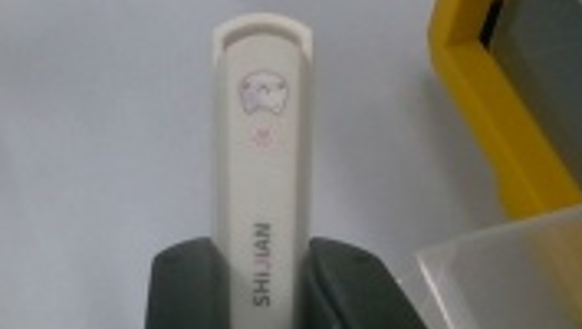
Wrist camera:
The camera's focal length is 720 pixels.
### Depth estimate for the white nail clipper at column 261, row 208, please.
about 3.3 inches

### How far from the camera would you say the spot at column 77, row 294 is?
about 10.1 inches

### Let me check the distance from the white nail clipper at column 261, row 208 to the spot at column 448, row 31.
about 9.1 inches

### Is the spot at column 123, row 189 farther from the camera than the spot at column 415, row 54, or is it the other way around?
the spot at column 415, row 54

